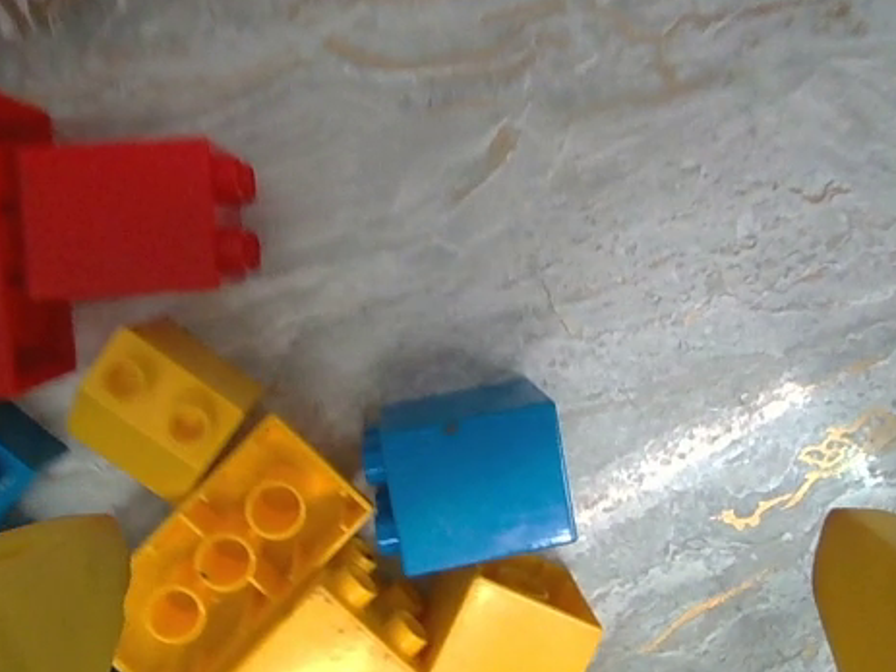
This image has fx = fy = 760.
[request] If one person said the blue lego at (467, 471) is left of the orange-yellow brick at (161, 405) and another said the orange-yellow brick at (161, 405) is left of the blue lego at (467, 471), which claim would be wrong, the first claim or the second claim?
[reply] the first claim
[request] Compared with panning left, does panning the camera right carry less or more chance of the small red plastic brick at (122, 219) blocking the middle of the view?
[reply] less
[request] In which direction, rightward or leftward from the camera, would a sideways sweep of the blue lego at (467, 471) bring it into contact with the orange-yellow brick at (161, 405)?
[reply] leftward
